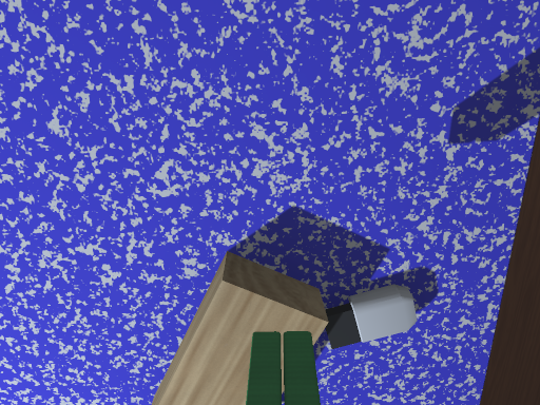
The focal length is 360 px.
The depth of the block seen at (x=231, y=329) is 0.173 meters.
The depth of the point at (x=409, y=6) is 0.152 meters.
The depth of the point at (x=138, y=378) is 0.217 meters.
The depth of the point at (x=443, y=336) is 0.214 meters.
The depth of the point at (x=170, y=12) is 0.150 meters.
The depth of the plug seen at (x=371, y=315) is 0.191 meters.
